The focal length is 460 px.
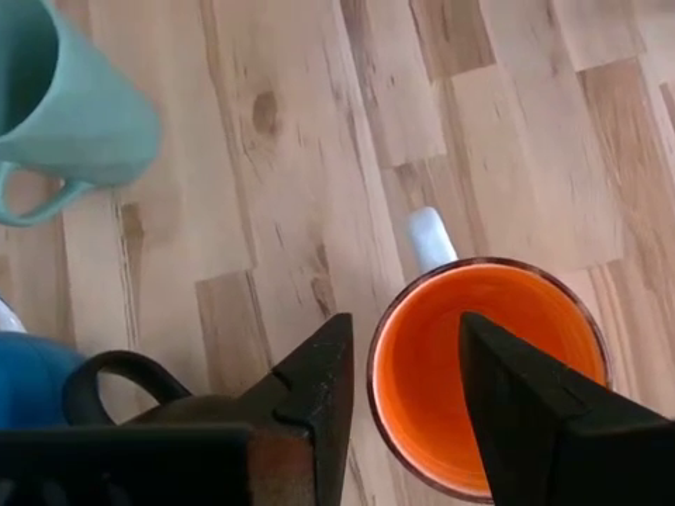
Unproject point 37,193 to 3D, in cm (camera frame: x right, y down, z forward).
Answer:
(-21.2, -4.2, 33.6)

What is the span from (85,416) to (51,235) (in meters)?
0.173

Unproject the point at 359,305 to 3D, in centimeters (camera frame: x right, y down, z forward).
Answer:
(1.4, 3.2, 27.9)

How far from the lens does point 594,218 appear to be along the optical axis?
25.8 cm

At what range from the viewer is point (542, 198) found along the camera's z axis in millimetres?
266

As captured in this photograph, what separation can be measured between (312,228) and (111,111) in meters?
0.131

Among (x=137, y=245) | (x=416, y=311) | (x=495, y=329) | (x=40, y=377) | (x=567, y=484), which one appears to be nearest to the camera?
(x=567, y=484)

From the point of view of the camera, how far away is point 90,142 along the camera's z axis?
0.857 ft

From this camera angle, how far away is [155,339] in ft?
0.990

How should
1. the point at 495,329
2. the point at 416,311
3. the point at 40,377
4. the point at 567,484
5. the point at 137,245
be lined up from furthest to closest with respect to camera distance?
the point at 137,245 → the point at 40,377 → the point at 416,311 → the point at 495,329 → the point at 567,484

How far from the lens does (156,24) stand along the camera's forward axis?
0.337 meters

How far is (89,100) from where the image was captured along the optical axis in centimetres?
24.6

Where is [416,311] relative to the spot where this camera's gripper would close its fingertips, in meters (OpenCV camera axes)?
(0.014, 0.004, 0.073)

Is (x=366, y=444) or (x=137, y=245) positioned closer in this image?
(x=366, y=444)

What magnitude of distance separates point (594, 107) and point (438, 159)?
9.9 cm

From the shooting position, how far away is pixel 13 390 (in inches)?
9.28

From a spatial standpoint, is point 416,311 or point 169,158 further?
point 169,158

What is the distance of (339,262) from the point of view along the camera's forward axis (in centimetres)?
28.5

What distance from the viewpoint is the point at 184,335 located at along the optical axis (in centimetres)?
29.8

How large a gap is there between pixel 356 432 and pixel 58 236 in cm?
24.2

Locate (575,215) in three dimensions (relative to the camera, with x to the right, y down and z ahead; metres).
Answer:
(0.141, -0.022, 0.260)

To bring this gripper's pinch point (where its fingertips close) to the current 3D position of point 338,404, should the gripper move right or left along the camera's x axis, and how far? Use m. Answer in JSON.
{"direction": "left", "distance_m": 0.018}

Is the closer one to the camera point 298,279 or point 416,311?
point 416,311

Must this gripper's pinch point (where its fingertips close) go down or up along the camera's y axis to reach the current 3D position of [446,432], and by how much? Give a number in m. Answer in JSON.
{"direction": "down", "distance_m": 0.052}

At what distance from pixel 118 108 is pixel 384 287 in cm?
18.7

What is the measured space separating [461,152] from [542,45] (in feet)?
0.280

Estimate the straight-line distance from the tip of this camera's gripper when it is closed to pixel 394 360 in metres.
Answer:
0.075
